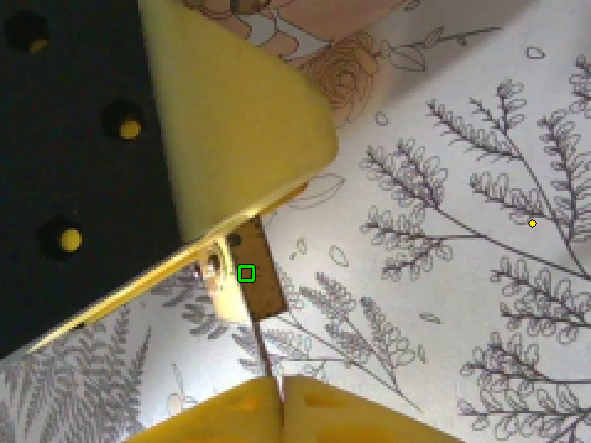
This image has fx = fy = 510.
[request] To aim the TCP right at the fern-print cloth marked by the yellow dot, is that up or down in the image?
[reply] Shift up, then it points at the fern-print cloth marked by the yellow dot.
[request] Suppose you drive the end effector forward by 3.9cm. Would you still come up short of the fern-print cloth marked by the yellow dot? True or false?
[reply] False
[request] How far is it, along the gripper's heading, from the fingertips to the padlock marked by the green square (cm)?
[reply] The padlock marked by the green square: 0.8cm.
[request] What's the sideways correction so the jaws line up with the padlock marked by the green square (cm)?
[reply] Probably 0.6cm to the left.
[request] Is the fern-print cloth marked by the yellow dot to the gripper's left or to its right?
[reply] Right, I think.
